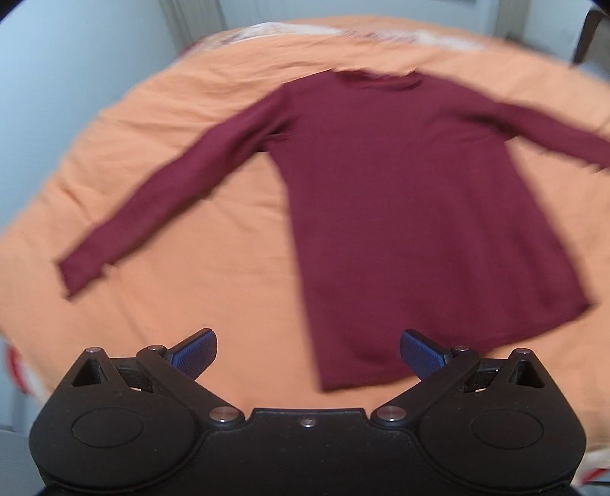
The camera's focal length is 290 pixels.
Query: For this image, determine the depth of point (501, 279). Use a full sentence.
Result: Point (501, 279) is at a depth of 257 mm.
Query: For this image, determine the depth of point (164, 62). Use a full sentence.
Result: Point (164, 62) is at a depth of 1703 mm.
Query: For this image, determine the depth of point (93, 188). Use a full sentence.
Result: Point (93, 188) is at a depth of 387 mm.
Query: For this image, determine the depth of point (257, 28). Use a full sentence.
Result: Point (257, 28) is at a depth of 534 mm.
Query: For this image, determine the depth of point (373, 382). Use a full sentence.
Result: Point (373, 382) is at a depth of 233 mm.
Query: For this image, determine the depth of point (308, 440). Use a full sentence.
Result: Point (308, 440) is at a depth of 54 mm.
